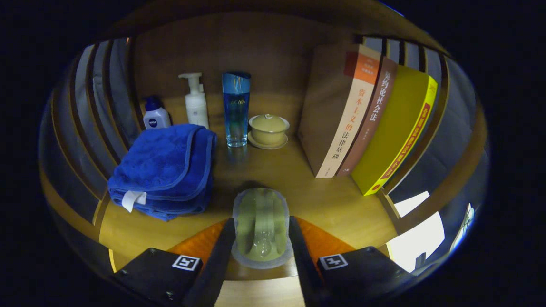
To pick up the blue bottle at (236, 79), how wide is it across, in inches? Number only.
1.8
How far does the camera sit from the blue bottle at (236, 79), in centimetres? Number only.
23.2
